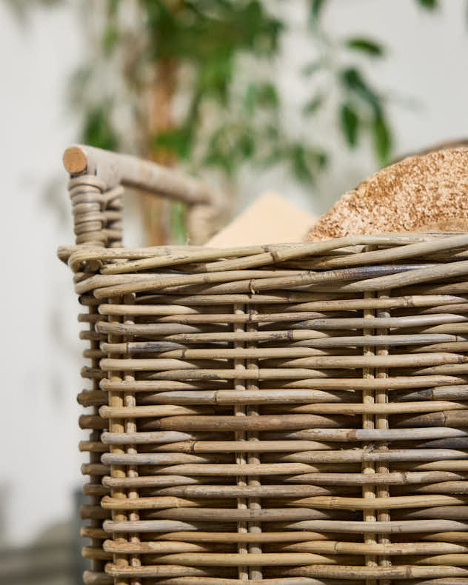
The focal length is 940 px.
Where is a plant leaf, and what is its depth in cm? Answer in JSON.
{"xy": [381, 138], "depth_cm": 105.7}
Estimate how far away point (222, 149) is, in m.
1.13
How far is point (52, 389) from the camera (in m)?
1.21
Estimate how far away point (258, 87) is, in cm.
111.3
